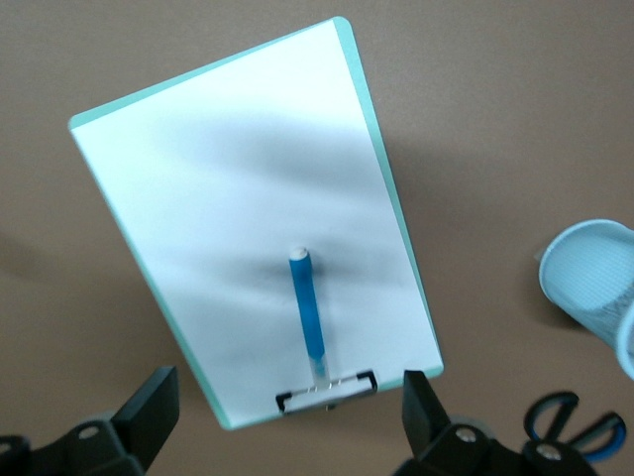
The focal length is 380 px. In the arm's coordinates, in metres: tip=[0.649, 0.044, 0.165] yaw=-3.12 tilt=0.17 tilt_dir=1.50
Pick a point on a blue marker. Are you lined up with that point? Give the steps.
Blue marker: pixel (300, 258)
Going straight down, the gripper lands at: (306, 260)
Error right in the image ≈ -0.005 m
Error up in the image ≈ 0.002 m
Image right, in the arm's axes = (cos(yaw), sin(yaw)) = (cos(-3.12), sin(-3.12)) = (-1.000, -0.022)
Image up, in the arm's axes = (-sin(yaw), cos(yaw)) = (0.022, -1.000)
Move = error right * image right + error up * image up = -0.005 * (-1.000, -0.022) + 0.002 * (0.022, -1.000) = (0.005, -0.002) m
Goal = tip + move = (0.649, 0.044) + (0.005, -0.002) = (0.654, 0.042) m
Distance to move = sqrt(0.005^2 + (-0.002)^2) = 0.005 m
Lined up (within 0.02 m)? 0.005 < 0.02, so yes
